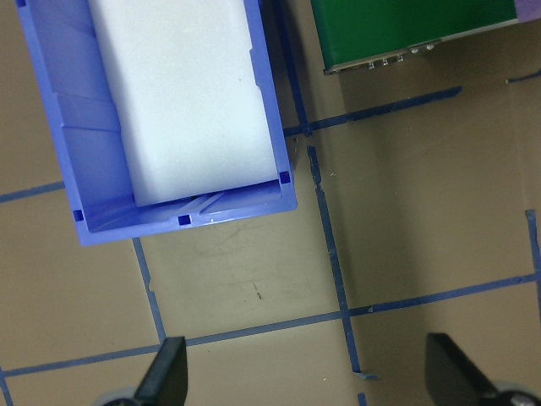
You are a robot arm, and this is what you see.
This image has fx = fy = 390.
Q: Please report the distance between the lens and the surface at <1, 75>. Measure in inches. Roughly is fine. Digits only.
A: 19
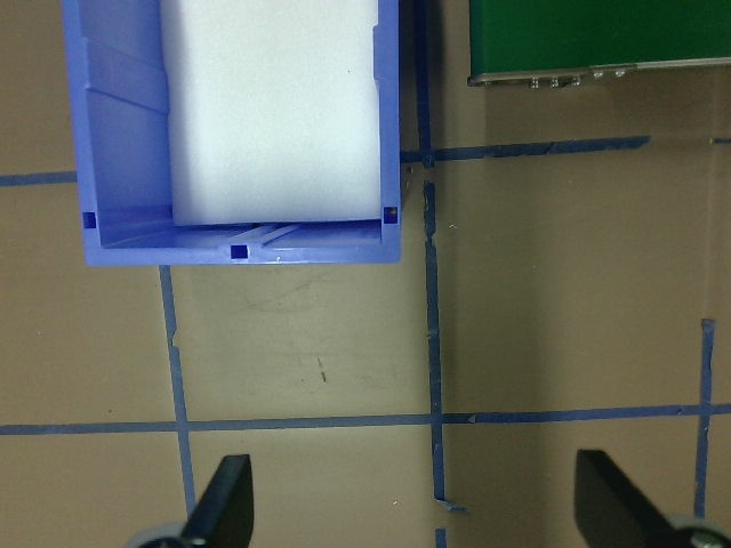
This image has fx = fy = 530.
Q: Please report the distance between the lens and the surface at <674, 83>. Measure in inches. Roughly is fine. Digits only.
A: 17
